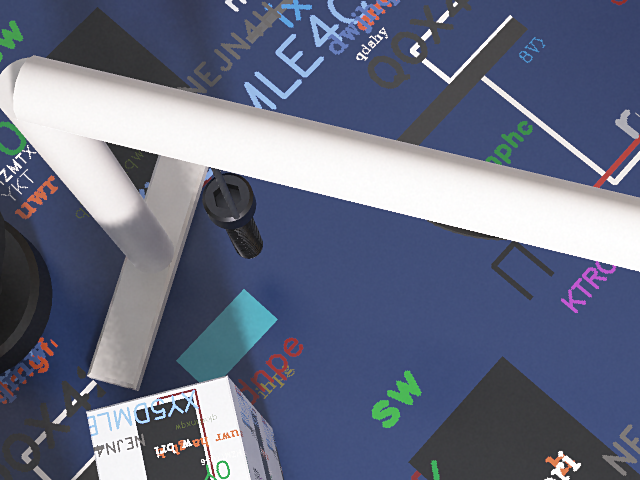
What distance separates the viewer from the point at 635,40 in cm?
73.4

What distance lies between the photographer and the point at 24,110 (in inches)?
17.95

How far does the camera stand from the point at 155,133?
17.60 inches

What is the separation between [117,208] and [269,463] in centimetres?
14.9

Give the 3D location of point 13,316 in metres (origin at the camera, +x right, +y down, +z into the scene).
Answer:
(-0.174, 0.043, 0.674)

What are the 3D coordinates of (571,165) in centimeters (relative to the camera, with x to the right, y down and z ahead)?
(15.1, -4.5, 71.4)

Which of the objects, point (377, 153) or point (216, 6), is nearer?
point (377, 153)

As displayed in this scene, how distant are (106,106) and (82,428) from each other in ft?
0.968

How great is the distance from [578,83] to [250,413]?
309mm

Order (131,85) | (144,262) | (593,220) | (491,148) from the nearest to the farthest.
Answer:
1. (593,220)
2. (131,85)
3. (144,262)
4. (491,148)

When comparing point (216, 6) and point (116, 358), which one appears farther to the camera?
point (216, 6)

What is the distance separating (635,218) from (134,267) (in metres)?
0.356

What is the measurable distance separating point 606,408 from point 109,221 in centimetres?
29.9

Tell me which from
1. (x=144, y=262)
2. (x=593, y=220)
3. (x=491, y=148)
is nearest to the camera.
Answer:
(x=593, y=220)

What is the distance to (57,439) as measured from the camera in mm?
689

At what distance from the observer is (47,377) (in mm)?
699

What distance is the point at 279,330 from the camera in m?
0.698

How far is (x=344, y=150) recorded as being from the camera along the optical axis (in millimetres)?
437

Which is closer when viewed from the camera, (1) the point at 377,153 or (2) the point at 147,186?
(1) the point at 377,153

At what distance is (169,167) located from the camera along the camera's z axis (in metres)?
0.717

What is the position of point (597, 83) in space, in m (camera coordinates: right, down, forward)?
(0.170, -0.096, 0.727)

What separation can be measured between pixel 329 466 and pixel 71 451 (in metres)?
0.150

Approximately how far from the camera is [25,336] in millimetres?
680
